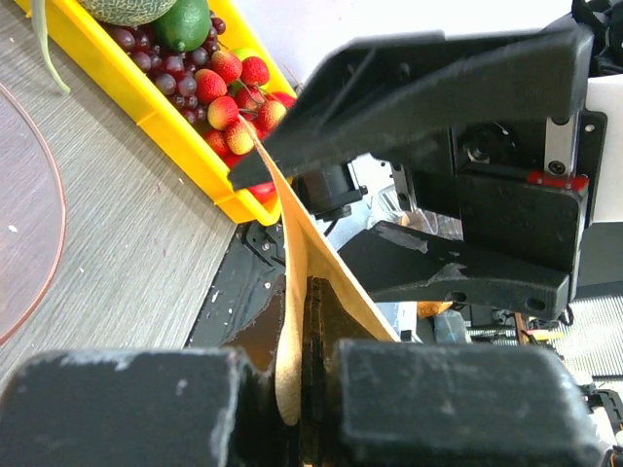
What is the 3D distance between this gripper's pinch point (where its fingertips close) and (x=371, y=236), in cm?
7.1

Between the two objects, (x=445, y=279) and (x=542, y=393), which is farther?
(x=445, y=279)

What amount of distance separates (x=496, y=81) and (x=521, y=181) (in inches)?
2.01

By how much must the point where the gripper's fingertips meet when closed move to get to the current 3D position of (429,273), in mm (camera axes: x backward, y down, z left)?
(-24, -1, -57)

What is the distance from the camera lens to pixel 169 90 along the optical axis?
0.386 metres

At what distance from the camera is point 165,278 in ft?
1.313

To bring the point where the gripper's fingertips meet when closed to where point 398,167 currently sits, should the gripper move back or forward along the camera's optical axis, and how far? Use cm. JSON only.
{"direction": "forward", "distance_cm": 5.2}

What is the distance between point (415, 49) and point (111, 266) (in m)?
0.328

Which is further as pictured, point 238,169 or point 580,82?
point 238,169

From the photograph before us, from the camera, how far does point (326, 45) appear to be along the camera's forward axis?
2.284ft

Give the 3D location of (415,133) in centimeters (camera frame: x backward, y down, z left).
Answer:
(-12.9, -3.4, -3.5)

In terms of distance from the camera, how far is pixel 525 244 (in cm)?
16.2

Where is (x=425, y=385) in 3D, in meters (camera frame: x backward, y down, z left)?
(-0.032, 0.013, -0.009)

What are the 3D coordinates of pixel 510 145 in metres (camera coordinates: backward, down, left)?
(-0.153, -0.036, -0.080)

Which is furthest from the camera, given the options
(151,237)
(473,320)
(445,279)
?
(473,320)

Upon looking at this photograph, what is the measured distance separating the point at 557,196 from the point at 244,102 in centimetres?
42.0

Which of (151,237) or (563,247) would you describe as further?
(151,237)

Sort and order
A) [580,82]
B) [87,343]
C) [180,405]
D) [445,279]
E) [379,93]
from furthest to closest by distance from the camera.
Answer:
[87,343] > [445,279] > [379,93] > [580,82] > [180,405]

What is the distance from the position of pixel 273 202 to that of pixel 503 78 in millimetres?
393

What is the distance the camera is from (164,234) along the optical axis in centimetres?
41.2

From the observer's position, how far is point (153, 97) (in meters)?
0.366

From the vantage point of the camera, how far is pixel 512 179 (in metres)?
0.150

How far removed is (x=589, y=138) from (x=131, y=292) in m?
0.369

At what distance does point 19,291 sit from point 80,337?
59mm

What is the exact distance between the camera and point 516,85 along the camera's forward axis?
110mm

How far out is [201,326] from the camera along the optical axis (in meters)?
0.423

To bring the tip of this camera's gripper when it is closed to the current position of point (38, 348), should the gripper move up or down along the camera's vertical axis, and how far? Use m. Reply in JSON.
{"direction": "down", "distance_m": 0.069}
